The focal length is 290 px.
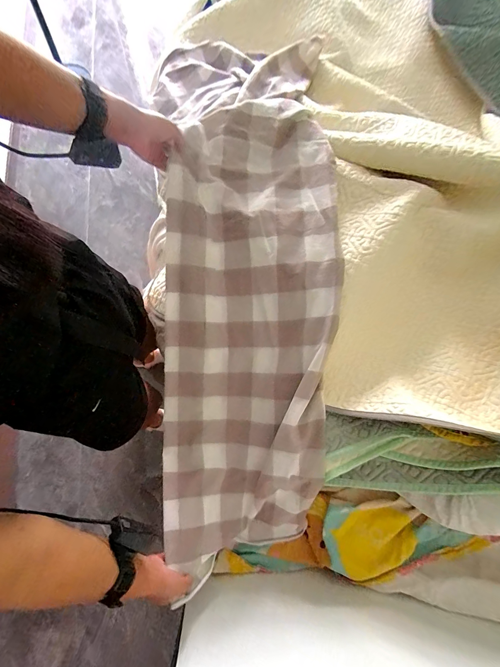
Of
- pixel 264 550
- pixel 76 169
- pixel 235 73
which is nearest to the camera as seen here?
pixel 264 550

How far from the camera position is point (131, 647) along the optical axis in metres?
1.05

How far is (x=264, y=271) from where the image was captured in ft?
2.15

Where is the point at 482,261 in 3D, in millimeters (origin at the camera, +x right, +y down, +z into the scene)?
(455, -129, 670)

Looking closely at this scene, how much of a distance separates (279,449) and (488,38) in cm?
142.0

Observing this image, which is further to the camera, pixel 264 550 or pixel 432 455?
pixel 264 550

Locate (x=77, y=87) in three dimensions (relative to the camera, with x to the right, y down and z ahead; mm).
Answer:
(-233, -317, 406)

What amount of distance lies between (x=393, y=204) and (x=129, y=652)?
1.90 m

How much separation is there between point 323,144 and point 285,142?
8.2 centimetres

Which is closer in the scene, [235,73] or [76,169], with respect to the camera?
[235,73]

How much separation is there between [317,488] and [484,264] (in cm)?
56.1

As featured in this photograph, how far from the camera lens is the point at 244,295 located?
680 mm

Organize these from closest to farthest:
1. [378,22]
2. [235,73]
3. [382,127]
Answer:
[382,127] < [235,73] < [378,22]

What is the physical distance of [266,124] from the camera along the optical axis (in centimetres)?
72.5

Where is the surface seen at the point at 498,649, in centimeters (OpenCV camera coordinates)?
(39.7, 51.5, 45.0)

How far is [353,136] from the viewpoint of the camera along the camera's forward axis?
755mm

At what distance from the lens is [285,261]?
64.7 centimetres

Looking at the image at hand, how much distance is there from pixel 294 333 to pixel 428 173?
1.428 ft

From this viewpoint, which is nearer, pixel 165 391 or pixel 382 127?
pixel 165 391

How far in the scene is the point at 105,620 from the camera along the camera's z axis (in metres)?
1.09

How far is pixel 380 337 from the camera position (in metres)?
0.68

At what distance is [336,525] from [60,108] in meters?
0.86

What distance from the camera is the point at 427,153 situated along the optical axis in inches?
27.21
